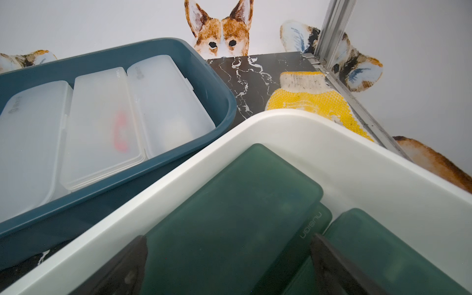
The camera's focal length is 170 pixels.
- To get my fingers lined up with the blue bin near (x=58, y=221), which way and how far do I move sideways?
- 5.0 inches left
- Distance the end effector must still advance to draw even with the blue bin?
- 0.9 inches
